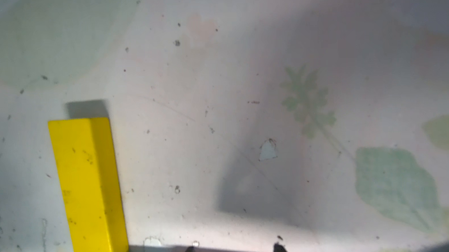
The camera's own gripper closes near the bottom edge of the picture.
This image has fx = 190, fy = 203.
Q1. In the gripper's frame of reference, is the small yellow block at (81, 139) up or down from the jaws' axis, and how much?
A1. 0.041 metres up.

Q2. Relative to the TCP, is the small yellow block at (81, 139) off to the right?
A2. no

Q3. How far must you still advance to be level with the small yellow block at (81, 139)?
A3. About 0.034 metres.

